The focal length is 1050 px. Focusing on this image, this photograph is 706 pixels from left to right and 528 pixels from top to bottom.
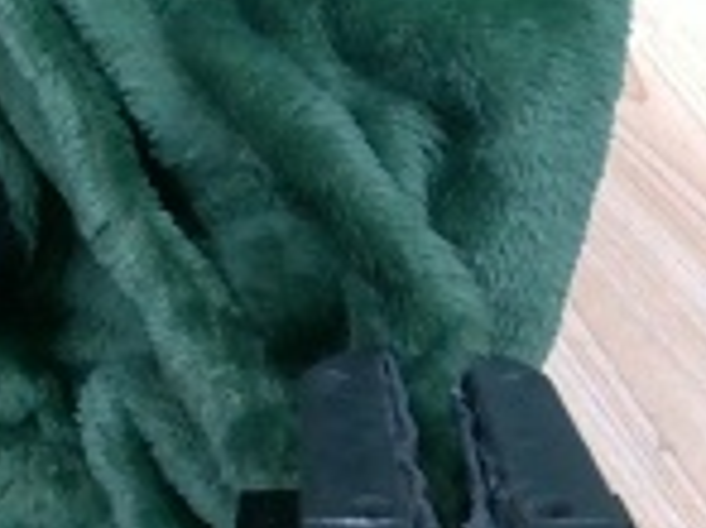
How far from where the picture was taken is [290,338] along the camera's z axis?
11.8 centimetres

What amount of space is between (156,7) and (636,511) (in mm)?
155

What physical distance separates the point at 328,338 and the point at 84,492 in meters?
0.058

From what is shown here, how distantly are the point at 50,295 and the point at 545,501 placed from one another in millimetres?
98

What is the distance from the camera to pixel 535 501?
78mm

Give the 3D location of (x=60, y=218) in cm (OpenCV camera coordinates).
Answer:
(-4.3, -0.6, 15.2)

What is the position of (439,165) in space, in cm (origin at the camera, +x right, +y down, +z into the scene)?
(1.0, -1.1, 11.9)

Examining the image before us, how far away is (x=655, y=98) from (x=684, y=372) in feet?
0.254

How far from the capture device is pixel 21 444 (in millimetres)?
158

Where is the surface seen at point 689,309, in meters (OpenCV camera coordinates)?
(0.080, 0.011, 0.251)

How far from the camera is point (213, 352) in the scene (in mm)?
112

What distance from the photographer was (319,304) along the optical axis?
11.7 cm

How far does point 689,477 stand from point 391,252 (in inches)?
5.96

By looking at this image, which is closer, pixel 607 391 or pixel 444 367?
pixel 444 367

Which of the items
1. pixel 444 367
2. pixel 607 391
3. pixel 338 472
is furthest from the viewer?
pixel 607 391

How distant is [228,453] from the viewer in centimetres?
10.8

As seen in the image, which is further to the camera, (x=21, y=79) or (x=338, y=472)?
(x=21, y=79)

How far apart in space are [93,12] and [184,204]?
24 mm

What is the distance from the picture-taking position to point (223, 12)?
0.121 m

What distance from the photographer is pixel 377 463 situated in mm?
84

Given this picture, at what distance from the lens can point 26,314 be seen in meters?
0.164

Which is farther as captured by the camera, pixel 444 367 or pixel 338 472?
pixel 444 367

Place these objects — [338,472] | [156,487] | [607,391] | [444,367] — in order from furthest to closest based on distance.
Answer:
1. [607,391]
2. [156,487]
3. [444,367]
4. [338,472]
